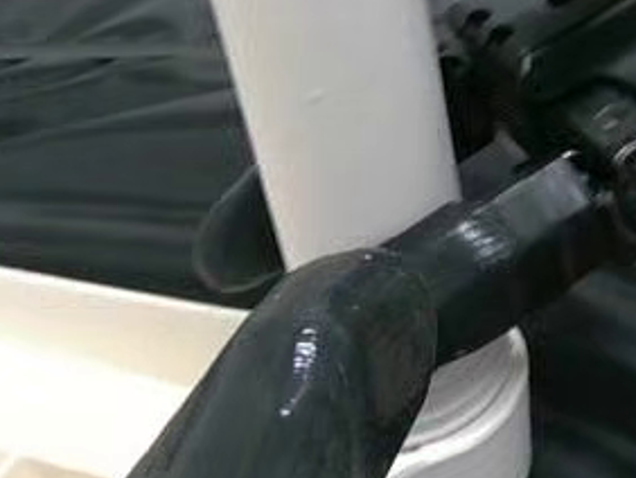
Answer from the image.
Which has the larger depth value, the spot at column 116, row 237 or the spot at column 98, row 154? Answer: The spot at column 98, row 154.
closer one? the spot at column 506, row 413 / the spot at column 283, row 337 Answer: The spot at column 283, row 337.
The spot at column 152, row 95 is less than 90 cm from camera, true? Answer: Yes.
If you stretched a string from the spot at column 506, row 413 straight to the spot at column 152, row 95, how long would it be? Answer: About 28.6 cm.
